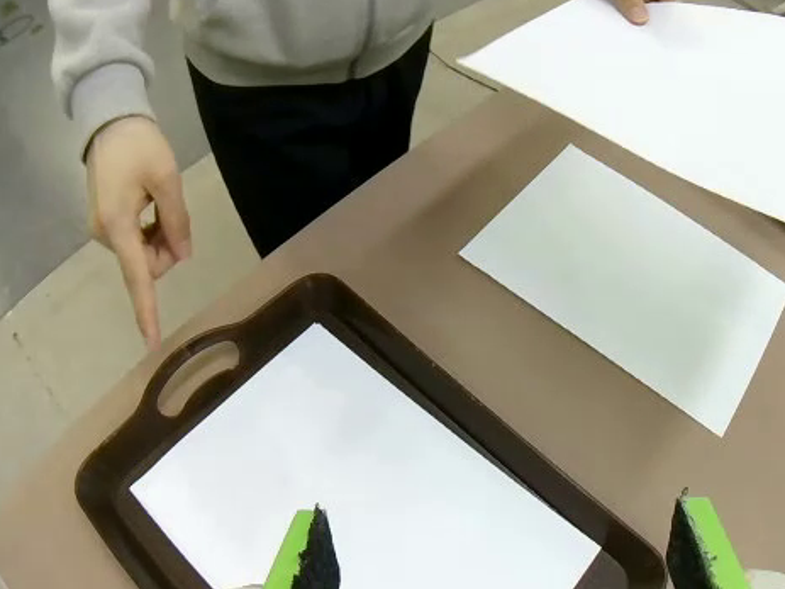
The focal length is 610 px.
> How far is the sheet at pixel <653, 291> from me, looking through this camera in centimeters? Roughly is fine.
58 cm
> Before I go further, how long is the sheet at pixel <653, 291> in centimeters? Roughly is fine.
29 cm
